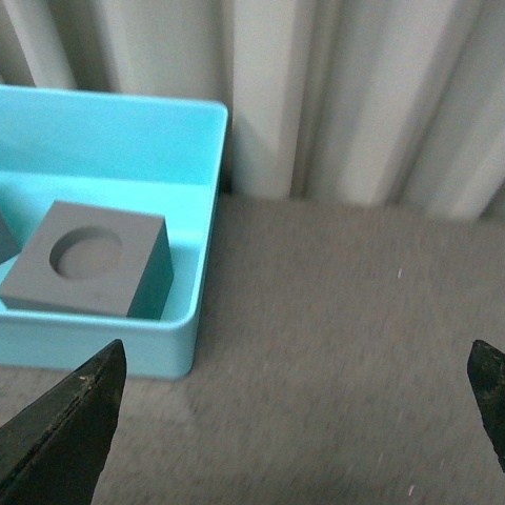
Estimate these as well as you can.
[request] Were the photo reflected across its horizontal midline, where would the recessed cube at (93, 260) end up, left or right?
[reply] left
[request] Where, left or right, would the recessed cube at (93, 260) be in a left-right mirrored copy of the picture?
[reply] right
